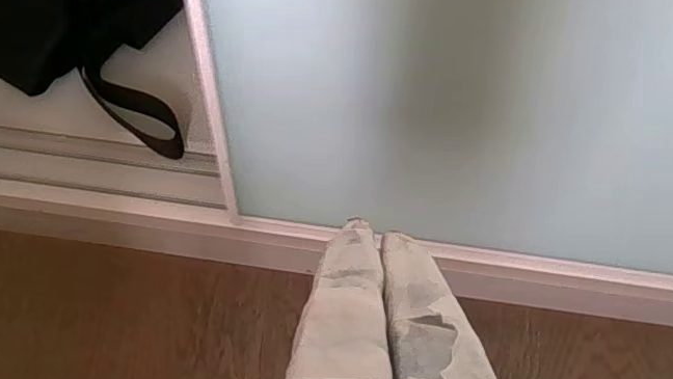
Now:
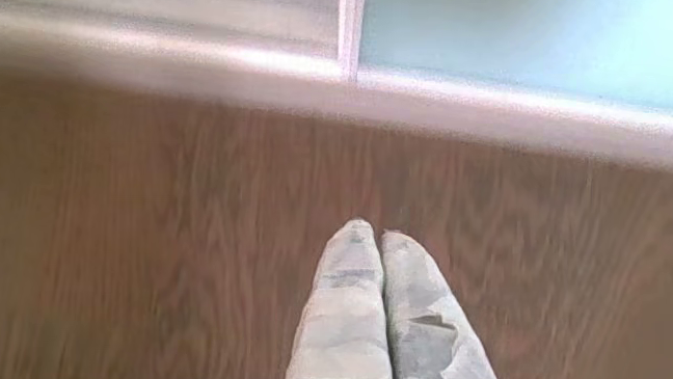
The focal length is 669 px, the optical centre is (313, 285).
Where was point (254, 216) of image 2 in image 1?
[258, 351]
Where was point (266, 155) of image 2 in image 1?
[268, 304]
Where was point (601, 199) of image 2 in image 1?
[538, 338]
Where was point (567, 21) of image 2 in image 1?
[483, 182]
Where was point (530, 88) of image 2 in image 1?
[468, 242]
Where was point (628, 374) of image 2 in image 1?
out of view
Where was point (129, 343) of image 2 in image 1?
out of view
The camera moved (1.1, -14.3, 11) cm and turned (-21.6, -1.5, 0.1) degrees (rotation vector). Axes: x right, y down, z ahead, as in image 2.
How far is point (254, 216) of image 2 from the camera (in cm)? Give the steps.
In image 1: (258, 351)
Lens distortion: small
Corrected for the turn = (258, 351) rotated by (21.6, 1.5, -0.1) degrees = (274, 94)
Parallax in y = 94 − 216 = -122 px
Pixels from centre = 94 − 285 = -191 px
Depth = (focal length × move down − pixels from centre × move ahead) ÷ parallax = (669 × (-14.3) − (-191) × 11) ÷ (-122) = (-9566.7 − (-2101)) ÷ (-122) = -7465.7 ÷ (-122) = 61.2 cm
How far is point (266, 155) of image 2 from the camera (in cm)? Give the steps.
In image 1: (268, 304)
Lens distortion: small
Corrected for the turn = (268, 304) rotated by (21.6, 1.5, -0.1) degrees = (283, 42)
Parallax in y = 42 − 155 = -113 px
Pixels from centre = 42 − 285 = -243 px
Depth = (focal length × move down − pixels from centre × move ahead) ÷ parallax = (669 × (-14.3) − (-243) × 11) ÷ (-113) = (-9566.7 − (-2673)) ÷ (-113) = -6893.7 ÷ (-113) = 61.0 cm
